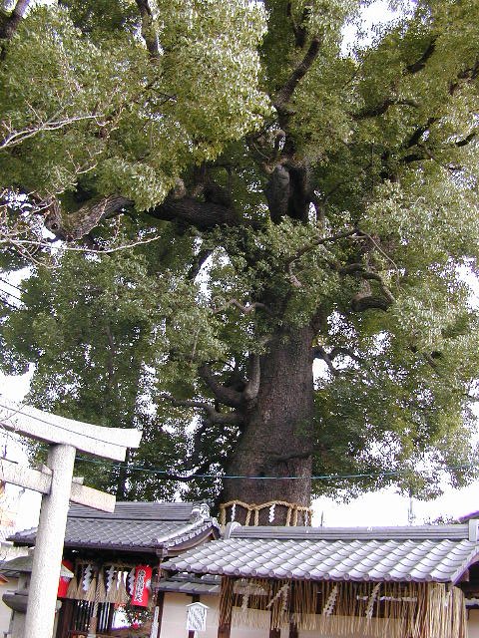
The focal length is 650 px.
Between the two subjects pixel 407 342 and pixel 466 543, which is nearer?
pixel 466 543

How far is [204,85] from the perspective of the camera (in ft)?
30.0

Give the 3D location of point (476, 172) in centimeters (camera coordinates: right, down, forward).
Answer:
(464, -286, 1283)

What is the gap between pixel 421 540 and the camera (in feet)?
22.4

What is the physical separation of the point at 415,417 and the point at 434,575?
22.7ft

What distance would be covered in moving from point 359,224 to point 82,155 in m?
4.77

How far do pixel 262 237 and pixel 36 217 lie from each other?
5473 mm

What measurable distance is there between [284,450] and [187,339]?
3.26 m

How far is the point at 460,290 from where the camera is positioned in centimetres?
1318

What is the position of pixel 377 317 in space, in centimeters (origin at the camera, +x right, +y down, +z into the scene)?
(300, -3, 1421)

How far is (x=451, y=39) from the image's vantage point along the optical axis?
11.5 meters

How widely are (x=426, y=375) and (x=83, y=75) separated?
807cm

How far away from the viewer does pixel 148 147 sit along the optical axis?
10.4m

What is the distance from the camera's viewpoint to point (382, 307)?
12922mm

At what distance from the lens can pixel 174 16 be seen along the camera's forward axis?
9.07 meters

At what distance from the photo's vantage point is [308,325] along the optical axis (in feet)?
45.5

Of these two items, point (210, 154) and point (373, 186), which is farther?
point (373, 186)

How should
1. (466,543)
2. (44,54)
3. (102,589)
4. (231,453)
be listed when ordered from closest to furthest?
(466,543) → (44,54) → (102,589) → (231,453)

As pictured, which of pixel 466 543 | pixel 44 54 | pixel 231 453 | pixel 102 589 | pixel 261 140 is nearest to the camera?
pixel 466 543

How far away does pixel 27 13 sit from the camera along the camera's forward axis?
10383 mm

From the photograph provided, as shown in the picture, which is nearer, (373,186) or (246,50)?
(246,50)

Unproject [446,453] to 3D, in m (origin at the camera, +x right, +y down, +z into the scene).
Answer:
(4.10, 2.65, 12.95)

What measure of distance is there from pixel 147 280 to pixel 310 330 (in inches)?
169
